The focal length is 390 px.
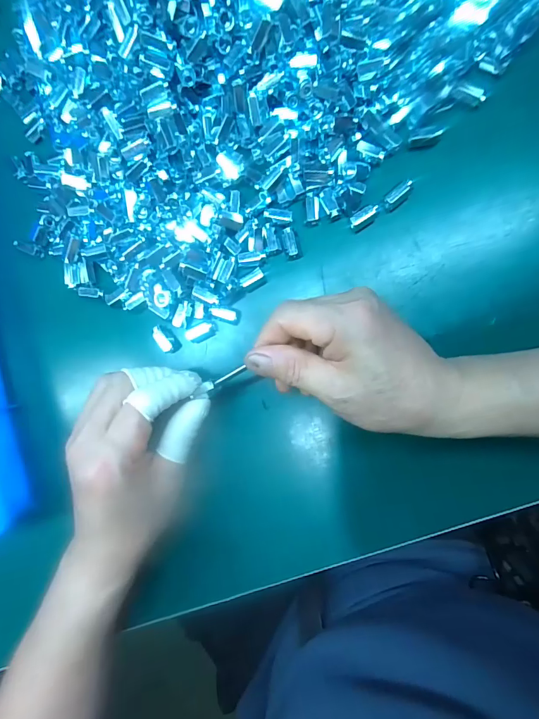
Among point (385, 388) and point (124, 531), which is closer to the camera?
point (385, 388)

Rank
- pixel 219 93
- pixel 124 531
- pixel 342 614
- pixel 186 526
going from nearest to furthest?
pixel 124 531
pixel 219 93
pixel 186 526
pixel 342 614

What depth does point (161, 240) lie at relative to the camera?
0.288m

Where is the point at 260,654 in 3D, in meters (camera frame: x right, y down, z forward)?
(-0.009, 0.304, 0.399)

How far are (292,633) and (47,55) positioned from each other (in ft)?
1.721

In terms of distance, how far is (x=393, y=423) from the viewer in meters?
0.231

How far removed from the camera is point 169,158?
0.284 m

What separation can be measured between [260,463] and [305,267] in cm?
15.8

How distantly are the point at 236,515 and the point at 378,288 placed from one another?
208 mm

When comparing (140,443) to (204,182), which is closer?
(140,443)

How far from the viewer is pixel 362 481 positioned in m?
0.287

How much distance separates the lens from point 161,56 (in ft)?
0.852

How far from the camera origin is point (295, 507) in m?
0.300

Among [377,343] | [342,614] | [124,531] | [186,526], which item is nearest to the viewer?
[377,343]

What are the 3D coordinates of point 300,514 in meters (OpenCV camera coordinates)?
(0.024, 0.120, 0.299)

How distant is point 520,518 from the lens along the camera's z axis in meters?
0.424

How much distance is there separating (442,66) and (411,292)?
15.3 cm

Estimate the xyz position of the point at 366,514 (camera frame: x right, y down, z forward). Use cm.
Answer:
(7.2, 11.4, 28.5)

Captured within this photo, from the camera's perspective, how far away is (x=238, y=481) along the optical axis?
309mm

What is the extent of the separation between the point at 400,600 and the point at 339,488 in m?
0.150

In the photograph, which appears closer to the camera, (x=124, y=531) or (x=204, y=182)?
(x=124, y=531)

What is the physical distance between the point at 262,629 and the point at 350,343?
0.347 metres

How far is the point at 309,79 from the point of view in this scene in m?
0.261
